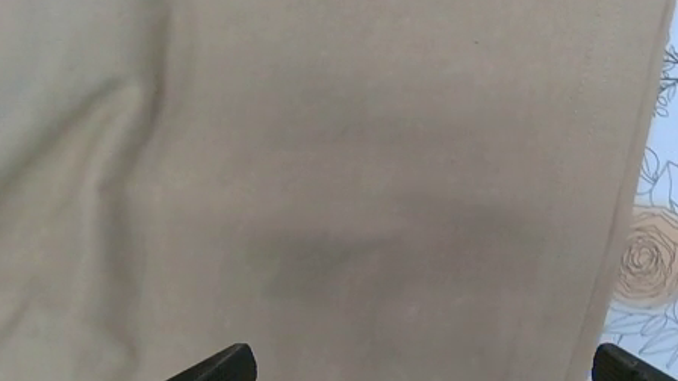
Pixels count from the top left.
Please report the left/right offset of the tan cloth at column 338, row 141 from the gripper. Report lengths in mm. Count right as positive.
-30
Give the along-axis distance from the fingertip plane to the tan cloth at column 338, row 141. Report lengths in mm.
90
